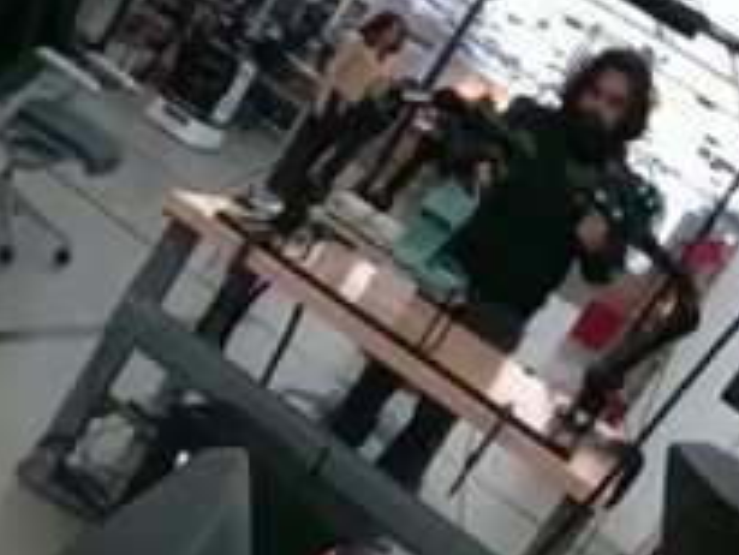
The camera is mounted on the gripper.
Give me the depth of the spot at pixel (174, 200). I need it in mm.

~2819 mm.

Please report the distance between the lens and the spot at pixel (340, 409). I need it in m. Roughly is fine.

~3.26 m.

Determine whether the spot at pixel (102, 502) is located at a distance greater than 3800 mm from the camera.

No.

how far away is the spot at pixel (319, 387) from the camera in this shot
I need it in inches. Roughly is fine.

~130 in.

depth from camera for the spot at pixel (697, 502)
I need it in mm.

~96 mm.

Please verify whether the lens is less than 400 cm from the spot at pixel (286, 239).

Yes.

